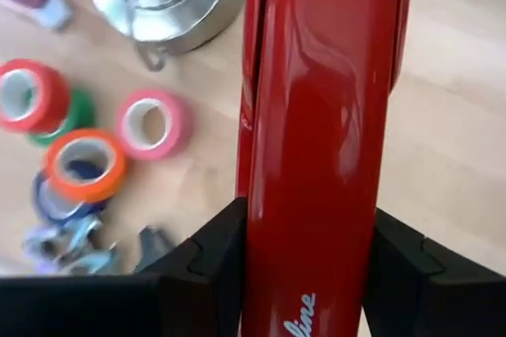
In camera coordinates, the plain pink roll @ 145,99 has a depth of 28 centimeters.
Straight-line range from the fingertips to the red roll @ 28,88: 29 centimeters.
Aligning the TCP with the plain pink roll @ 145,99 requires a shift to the left.
